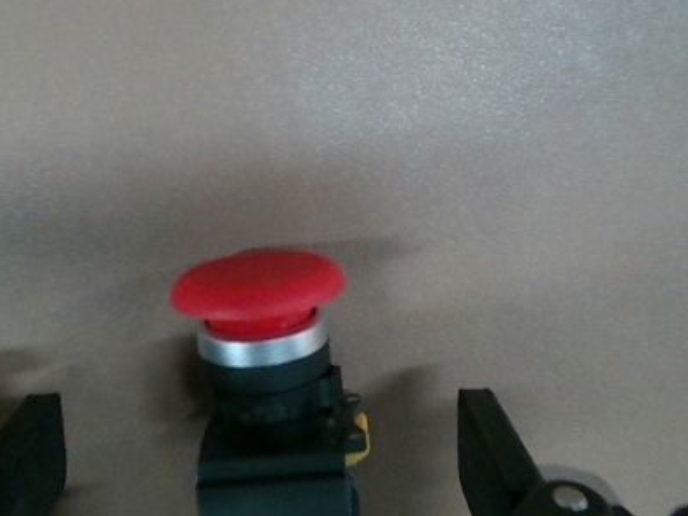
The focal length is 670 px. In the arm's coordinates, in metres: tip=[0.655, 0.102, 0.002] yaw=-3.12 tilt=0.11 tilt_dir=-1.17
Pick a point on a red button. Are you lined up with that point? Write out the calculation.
Red button: pixel (257, 333)
Spot straight below the gripper: (261, 404)
Error right in the picture ≈ 0.000 m
Error up in the picture ≈ 0.021 m
Picture right, in the arm's axes = (cos(yaw), sin(yaw)) = (cos(-3.12), sin(-3.12)) = (-1.000, -0.022)
Picture up, in the arm's axes = (-sin(yaw), cos(yaw)) = (0.022, -1.000)
Move = error right × picture right + error up × picture up = 0.000 × (-1.000, -0.022) + 0.021 × (0.022, -1.000) = (0.000, -0.021) m
Goal = tip + move = (0.655, 0.102) + (0.000, -0.021) = (0.655, 0.081) m
Distance to move = √(0.000² + (-0.021)²) = 0.021 m
Lined up (within 0.02 m)? 0.021 ≥ 0.02, so no
